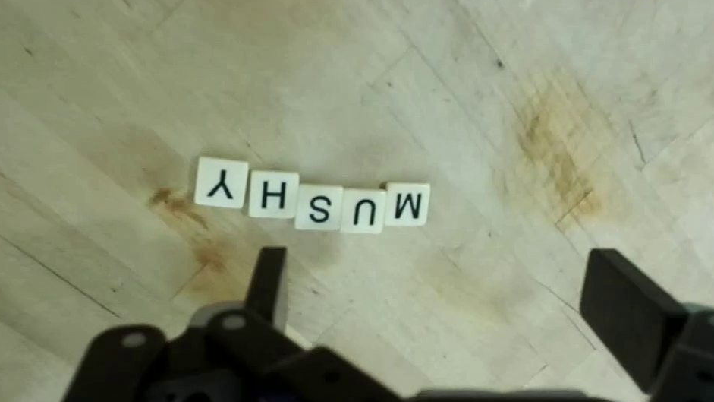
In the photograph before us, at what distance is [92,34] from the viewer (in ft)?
0.61

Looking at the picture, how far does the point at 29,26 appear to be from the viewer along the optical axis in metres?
0.18

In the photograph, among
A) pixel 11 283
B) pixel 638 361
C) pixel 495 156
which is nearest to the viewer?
pixel 638 361

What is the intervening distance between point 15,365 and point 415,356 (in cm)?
16.9

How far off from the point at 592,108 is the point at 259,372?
20.5 cm

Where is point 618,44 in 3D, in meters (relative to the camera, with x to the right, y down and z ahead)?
(0.109, -0.065, 0.241)

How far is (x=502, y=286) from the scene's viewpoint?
264mm

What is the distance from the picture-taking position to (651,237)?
0.912 feet

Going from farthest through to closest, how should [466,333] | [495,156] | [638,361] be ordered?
[466,333] → [495,156] → [638,361]

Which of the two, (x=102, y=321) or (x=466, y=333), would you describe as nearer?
(x=102, y=321)

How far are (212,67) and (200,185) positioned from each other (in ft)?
0.14

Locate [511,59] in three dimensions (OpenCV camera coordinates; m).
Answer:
(0.062, -0.057, 0.230)

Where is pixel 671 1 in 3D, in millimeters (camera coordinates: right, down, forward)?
(131, -83, 242)

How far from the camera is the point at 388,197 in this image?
0.23 metres

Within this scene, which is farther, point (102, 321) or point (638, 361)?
point (102, 321)

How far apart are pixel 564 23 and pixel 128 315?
211 mm

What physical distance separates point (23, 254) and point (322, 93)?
126 mm

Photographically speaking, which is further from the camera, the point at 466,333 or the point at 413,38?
the point at 466,333

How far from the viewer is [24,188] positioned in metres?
0.19

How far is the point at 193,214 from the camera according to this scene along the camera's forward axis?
0.21 metres

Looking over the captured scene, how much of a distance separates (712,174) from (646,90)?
61 mm

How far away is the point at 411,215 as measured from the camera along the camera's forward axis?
0.771 ft

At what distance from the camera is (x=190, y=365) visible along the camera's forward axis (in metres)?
0.11
